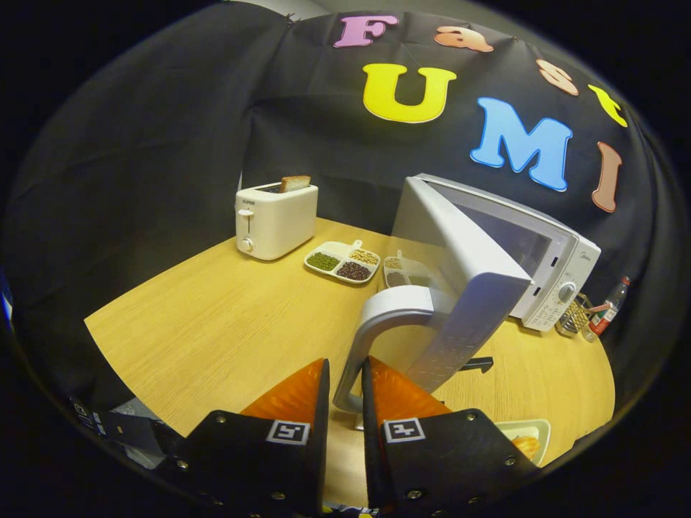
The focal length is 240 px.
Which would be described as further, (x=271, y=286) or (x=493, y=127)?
(x=493, y=127)

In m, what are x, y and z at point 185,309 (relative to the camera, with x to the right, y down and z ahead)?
(-0.283, 0.098, 0.338)

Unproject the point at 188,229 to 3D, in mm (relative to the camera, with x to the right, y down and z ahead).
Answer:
(-558, -129, 705)

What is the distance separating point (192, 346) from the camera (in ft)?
0.889

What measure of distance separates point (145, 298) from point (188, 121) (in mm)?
637

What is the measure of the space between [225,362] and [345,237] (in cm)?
50.6

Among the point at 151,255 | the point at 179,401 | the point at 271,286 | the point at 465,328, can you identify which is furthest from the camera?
the point at 151,255

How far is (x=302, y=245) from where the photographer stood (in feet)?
1.990

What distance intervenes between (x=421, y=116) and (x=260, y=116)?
1.999 feet

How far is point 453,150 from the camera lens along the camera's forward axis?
0.611 meters

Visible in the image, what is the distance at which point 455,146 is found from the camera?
1.979 ft

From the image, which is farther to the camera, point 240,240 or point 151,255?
point 151,255

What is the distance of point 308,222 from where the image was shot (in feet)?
1.937

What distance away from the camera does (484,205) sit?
33.4 cm

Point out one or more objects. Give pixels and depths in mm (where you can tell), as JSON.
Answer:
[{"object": "open door", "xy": [461, 281]}, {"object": "white toaster", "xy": [276, 219], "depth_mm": 454}, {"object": "plastic bottle", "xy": [607, 314]}, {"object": "tray", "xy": [348, 263], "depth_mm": 530}, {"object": "small wire basket", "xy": [574, 316]}]

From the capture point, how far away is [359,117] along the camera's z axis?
2.156 feet

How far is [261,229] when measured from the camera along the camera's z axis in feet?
1.491

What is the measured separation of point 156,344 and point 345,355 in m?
0.297
